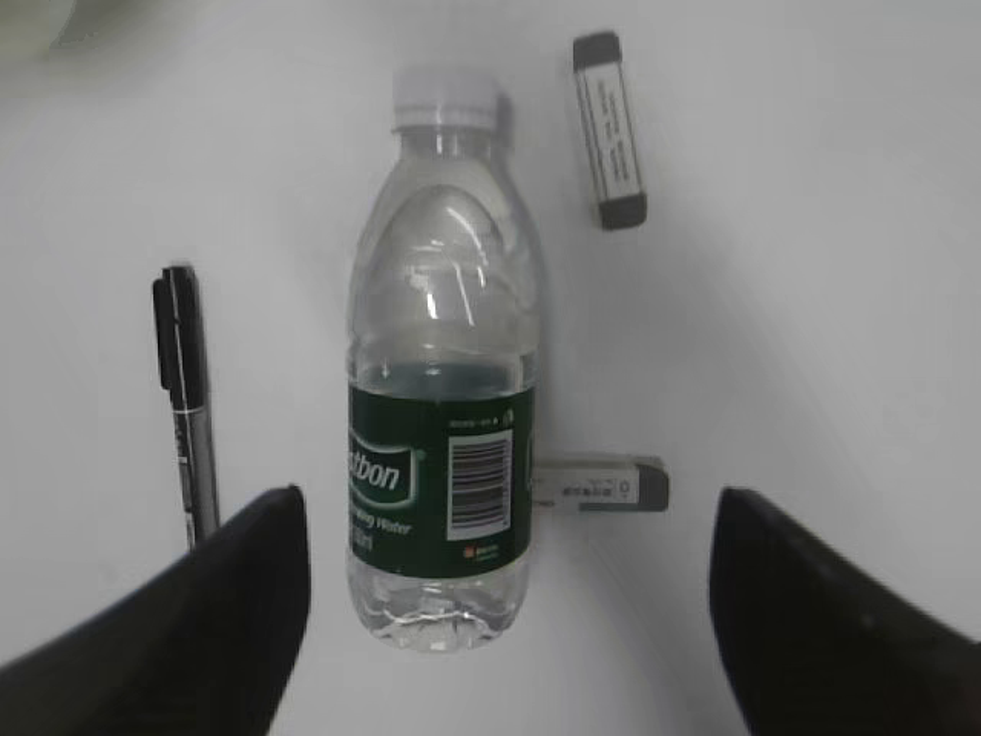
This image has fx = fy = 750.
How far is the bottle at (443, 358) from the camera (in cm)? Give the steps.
Real size ≈ 17.9 cm
Edges: (443, 68), (443, 650)
Size in pixels = 650 − 68 = 582 px
Depth = focal length × real size ÷ size in pixels = 750 × 17.9 ÷ 582 = 23.1 cm
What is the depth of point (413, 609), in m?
0.230
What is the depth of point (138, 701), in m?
0.068
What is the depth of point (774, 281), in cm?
26.9
